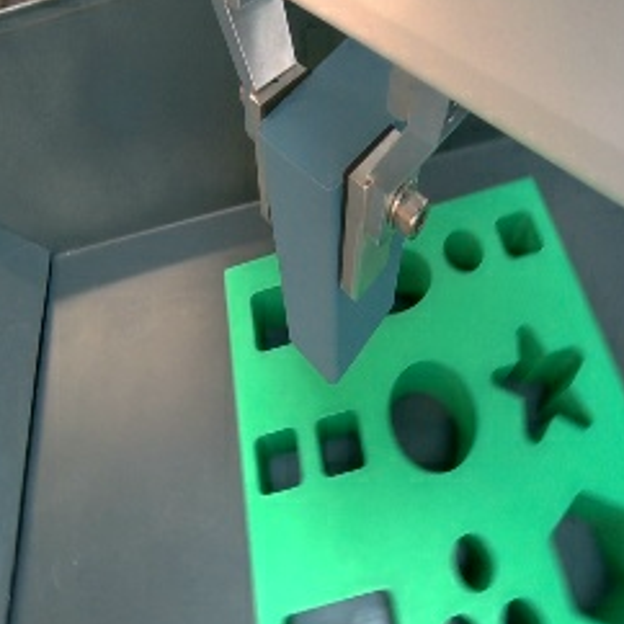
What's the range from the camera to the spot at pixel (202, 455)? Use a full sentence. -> Along the camera's viewing axis, the spot at pixel (202, 455) is 11.8 in out.
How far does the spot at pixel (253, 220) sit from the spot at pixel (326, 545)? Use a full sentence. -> Measured in 3D, the distance from the spot at pixel (326, 545) to the spot at pixel (253, 220) is 8.7 in.
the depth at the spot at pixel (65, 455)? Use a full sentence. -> The camera is separated from the spot at pixel (65, 455) by 12.1 in.
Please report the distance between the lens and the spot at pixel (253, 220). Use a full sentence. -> In camera coordinates, the spot at pixel (253, 220) has a depth of 14.4 in.
